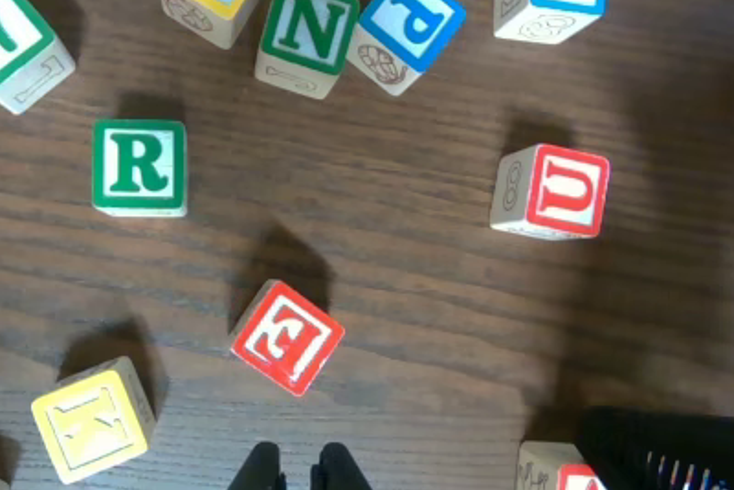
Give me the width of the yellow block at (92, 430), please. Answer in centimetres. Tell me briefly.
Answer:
Just about 3 centimeters.
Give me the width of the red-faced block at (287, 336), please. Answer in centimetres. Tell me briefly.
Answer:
Just about 3 centimeters.
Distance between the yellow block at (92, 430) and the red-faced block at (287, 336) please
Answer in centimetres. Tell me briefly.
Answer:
7 centimeters or so.
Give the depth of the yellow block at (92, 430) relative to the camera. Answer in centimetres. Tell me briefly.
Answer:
It's about 20 centimeters away.
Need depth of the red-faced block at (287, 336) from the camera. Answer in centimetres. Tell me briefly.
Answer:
About 20 centimeters from the camera.
